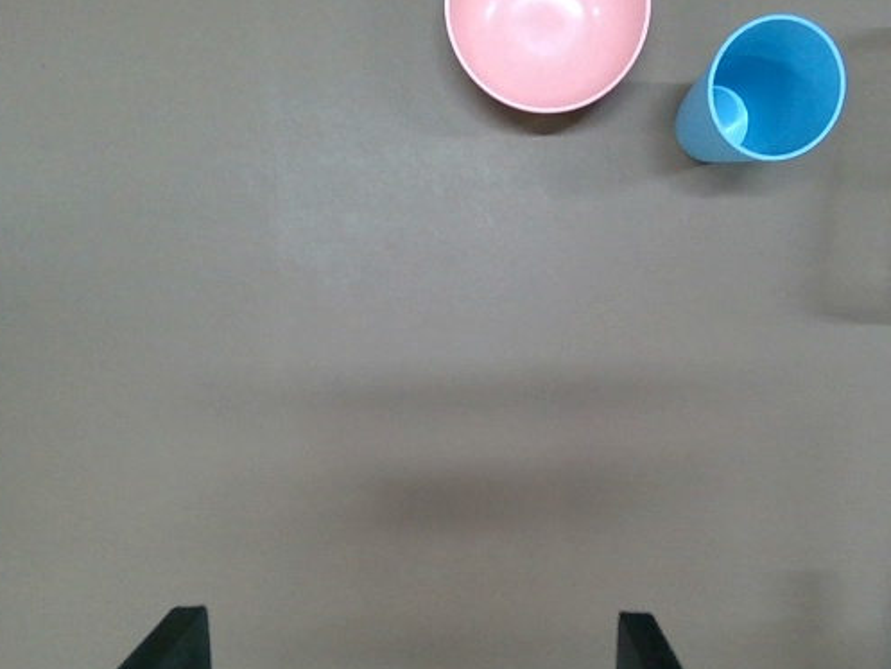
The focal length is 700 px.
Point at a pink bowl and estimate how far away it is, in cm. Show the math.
Pixel: (545, 17)
Opposite edges: (447, 26), (648, 26)
Span in the image = 648 - 447 = 201 px
Actual span ≈ 13.3 cm
Depth = focal length * actual span / span in the image = 700 * 13.3 / 201 = 46.3 cm
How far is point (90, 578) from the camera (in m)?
0.56
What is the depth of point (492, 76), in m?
0.48
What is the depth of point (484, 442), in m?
0.55
